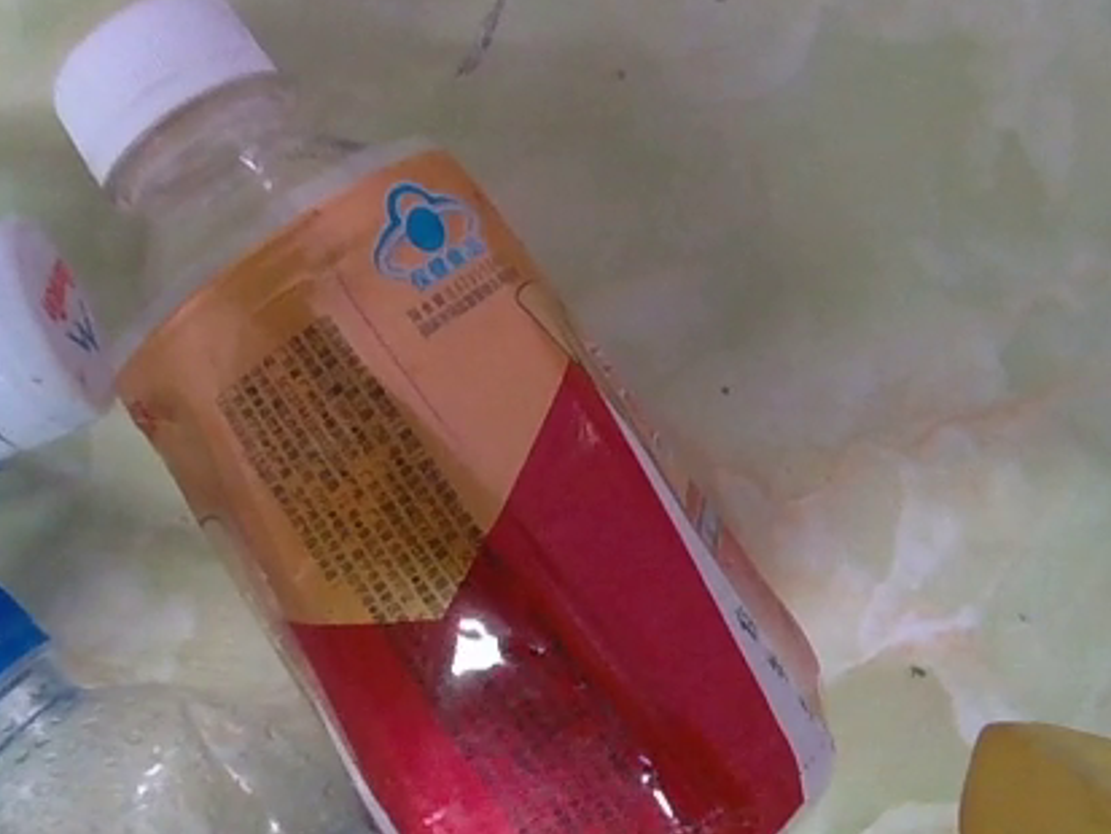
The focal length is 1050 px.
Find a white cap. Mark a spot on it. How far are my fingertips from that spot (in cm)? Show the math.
Where the fingertips would meet: at (449, 788), depth: about 9.3 cm
White cap: at (173, 47), depth: about 14.0 cm
Forward = object depth - fingertip depth = 14.0 - 9.3 = 4.7 cm
Right of the fingertips: about -3.6 cm
Down from the fingertips: about -8.1 cm
Distance = sqrt(forward^2 + right^2 + down^2) = sqrt(4.7^2 + (-3.6)^2 + (-8.1)^2) = 10.0 cm
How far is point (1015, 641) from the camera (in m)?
0.179
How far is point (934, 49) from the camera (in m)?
0.182
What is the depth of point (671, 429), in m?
0.179
